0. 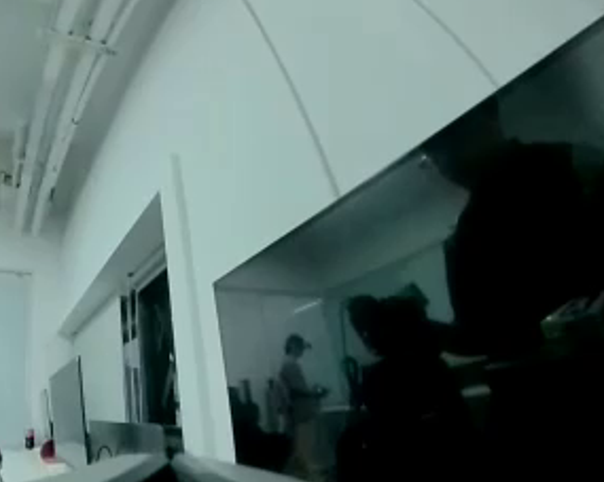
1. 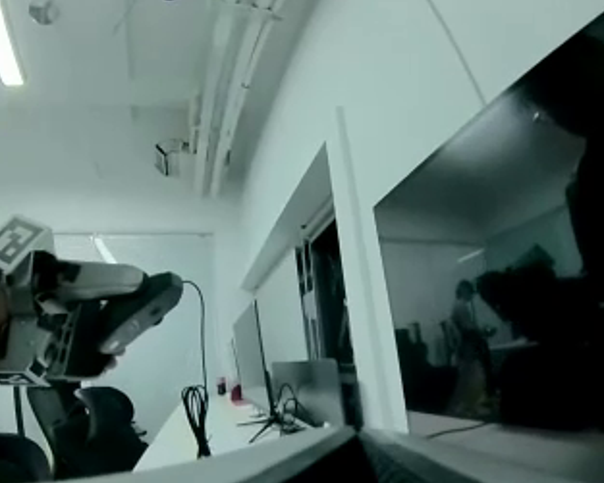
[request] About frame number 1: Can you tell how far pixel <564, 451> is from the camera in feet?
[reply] 0.4
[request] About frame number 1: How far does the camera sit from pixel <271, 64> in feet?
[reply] 6.6
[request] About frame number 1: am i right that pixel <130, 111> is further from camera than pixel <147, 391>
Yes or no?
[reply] yes
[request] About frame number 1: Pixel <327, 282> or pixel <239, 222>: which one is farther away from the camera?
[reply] pixel <239, 222>
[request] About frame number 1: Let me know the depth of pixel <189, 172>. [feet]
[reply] 9.8
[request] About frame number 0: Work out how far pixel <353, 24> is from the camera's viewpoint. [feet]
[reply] 2.1
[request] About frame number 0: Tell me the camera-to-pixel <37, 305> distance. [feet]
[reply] 6.6
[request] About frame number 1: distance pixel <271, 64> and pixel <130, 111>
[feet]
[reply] 6.4
